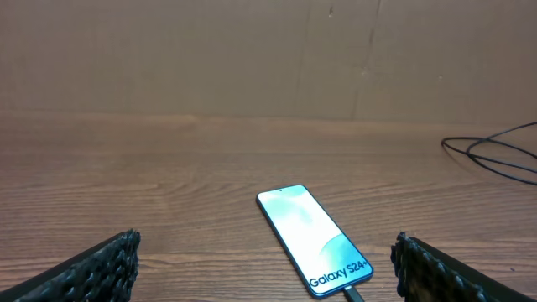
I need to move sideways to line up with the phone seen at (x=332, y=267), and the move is 2.6 in to the right.
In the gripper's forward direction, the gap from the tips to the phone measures 5.0 in.
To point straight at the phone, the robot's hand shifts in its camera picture down.
